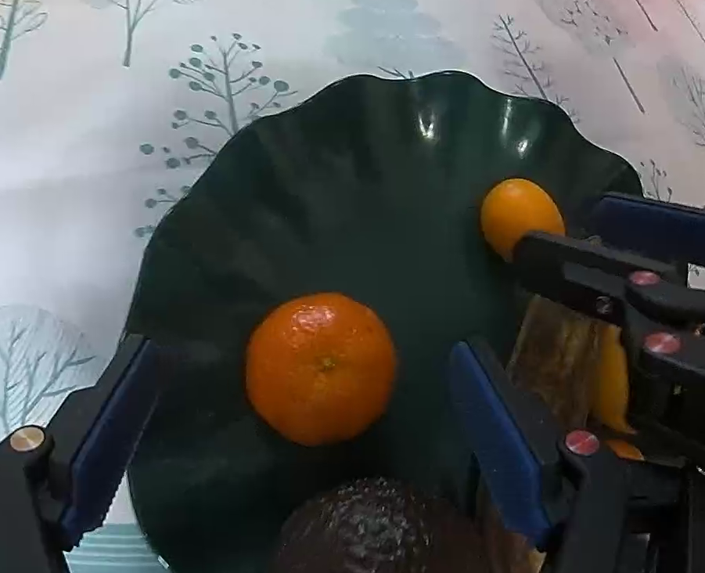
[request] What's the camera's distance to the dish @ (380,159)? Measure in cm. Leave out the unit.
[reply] 18.1
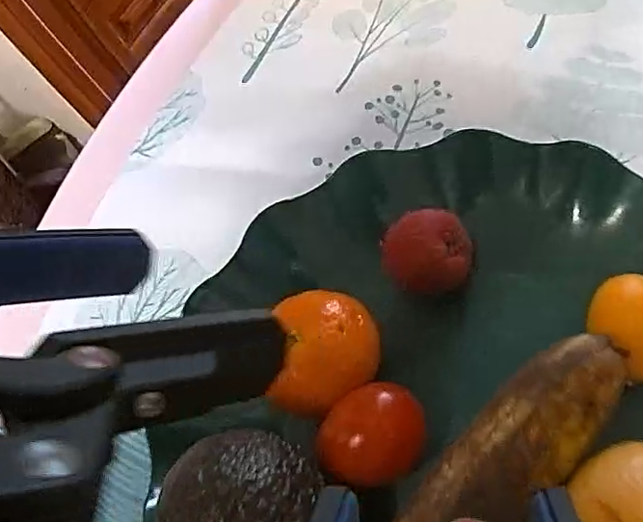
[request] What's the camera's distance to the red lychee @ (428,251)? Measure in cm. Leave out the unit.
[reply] 21.1
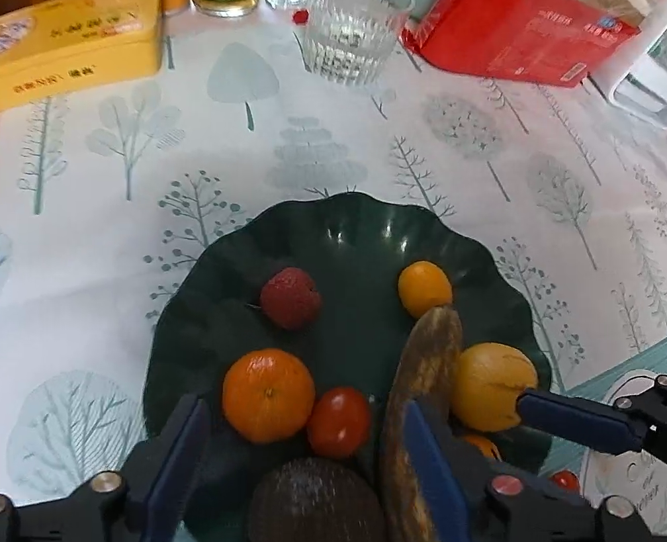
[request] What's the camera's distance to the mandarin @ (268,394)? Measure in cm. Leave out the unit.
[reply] 17.9
